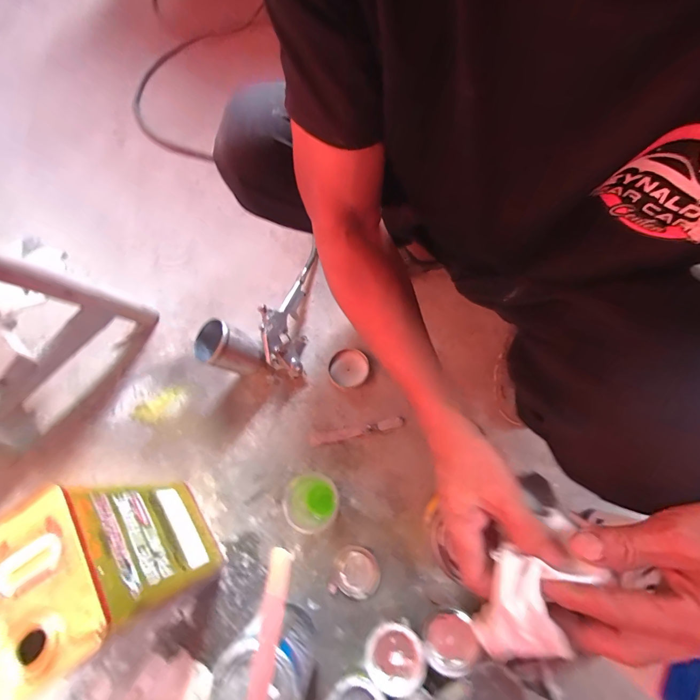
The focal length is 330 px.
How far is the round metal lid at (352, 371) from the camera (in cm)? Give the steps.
Edge pixels: (328, 368), (370, 368)
Real size parallel to the image plane ≈ 7.9 cm
Size in the image = 370 - 328 = 42 px
Distance = focal length × real size / size in the image = 330 × 7.9 / 42 = 62.1 cm
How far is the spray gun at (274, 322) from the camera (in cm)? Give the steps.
Edge pixels: (196, 357), (314, 245)
Real size parallel to the image plane ≈ 30.2 cm
Size in the image = √((314 - 196)² + (357 - 245)²) = 163 px
Distance = focal length × real size / size in the image = 330 × 30.2 / 163 = 61.1 cm
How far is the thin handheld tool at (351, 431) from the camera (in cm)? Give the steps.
Edge pixels: (310, 441), (404, 421)
Real size parallel to the image plane ≈ 17.0 cm
Size in the image = √((404 - 310)² + (441 - 421)²) = 96 px
Distance = focal length × real size / size in the image = 330 × 17.0 / 96 = 58.4 cm
